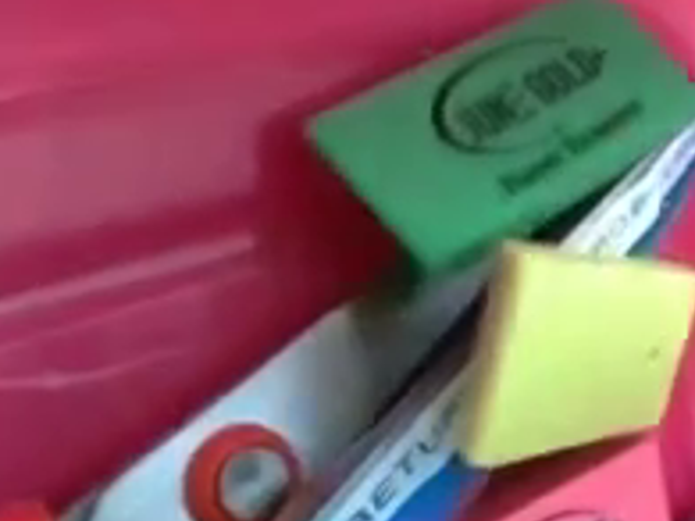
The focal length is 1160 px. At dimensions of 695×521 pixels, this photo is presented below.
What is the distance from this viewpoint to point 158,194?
0.390 feet

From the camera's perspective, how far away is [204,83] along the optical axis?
0.399 feet

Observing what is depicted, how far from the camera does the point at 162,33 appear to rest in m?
0.119

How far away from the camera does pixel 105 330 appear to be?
116 mm

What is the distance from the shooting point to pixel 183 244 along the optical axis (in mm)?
120

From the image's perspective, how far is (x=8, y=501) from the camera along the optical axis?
0.110 meters

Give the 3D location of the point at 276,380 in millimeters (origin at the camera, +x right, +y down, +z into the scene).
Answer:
(-6, 12, 118)

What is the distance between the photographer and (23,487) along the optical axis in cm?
11.1

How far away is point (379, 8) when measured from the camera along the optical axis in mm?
131

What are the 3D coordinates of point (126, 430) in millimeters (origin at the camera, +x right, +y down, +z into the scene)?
(-20, 16, 116)

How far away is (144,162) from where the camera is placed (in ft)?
0.389
